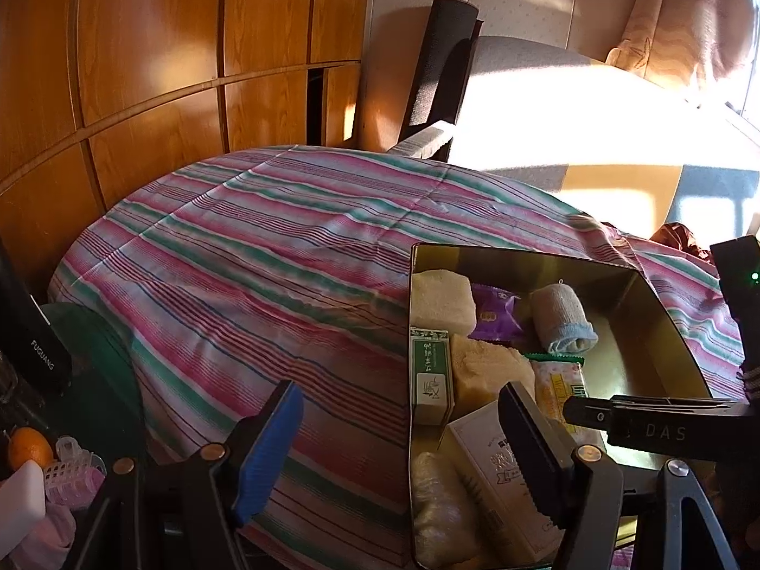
[INFO] the box near (x=429, y=345) depth from viewpoint: 248mm
[INFO] distance camera to the purple packet near (x=496, y=323): 283mm
[INFO] the box near (x=429, y=345) grasp width: 29mm
